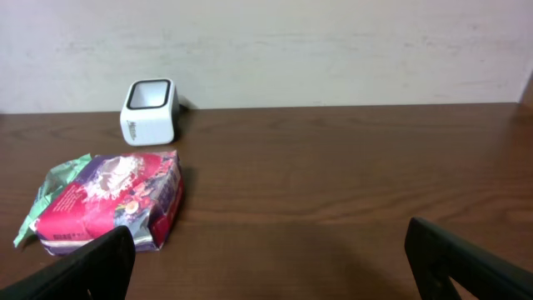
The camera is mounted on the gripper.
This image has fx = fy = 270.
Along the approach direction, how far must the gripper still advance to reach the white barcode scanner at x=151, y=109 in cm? About 37.5 centimeters
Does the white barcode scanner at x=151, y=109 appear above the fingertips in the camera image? Yes
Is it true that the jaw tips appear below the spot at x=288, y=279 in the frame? No
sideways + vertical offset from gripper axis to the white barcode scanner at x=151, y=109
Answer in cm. 19.6 centimeters left; 5.9 centimeters down
